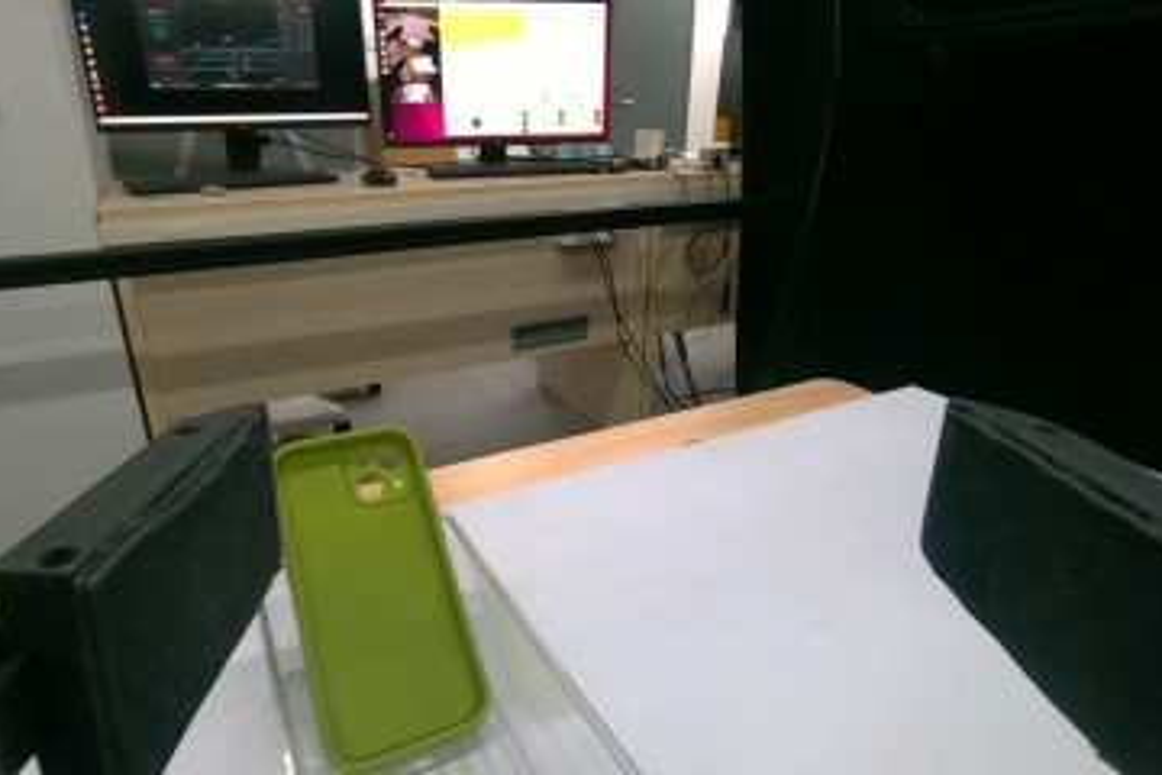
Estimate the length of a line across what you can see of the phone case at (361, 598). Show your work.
Physical span: about 7.3 cm
Endpoints: (297, 614), (454, 575)
Span in pixels = sqrt((454 - 297)^2 + (614 - 575)^2) = 162 px
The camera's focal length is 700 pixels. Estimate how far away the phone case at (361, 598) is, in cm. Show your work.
Depth = focal length * physical span / span in pixels = 700 * 7.3 / 162 = 31.5 cm
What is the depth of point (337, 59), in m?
1.64
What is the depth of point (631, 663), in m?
0.36
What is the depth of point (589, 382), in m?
2.05
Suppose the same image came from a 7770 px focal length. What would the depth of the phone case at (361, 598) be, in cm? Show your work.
Depth = focal length * physical span / span in pixels = 7770 * 7.3 / 162 = 350.1 cm
